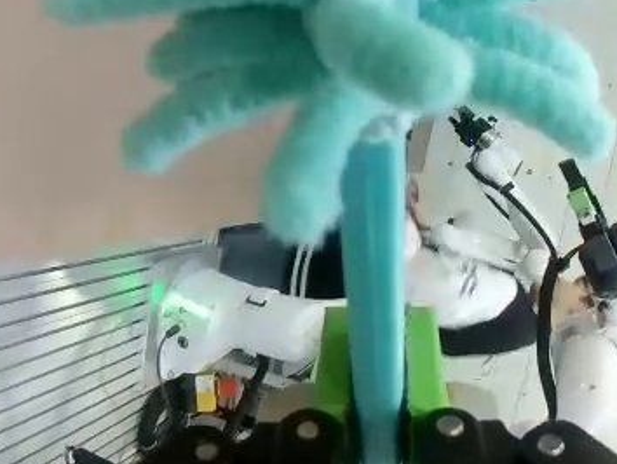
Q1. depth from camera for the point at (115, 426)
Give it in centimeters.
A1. Approximately 99.6 cm.

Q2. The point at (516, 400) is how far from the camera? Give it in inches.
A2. Approximately 135.1 in.

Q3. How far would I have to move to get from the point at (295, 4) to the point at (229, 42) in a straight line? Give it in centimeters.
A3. Approximately 1.3 cm.

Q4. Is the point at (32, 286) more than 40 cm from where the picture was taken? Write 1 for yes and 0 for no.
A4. 1

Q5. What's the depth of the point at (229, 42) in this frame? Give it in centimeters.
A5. Approximately 8.8 cm.

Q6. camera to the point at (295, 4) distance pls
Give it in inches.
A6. Approximately 3.2 in.

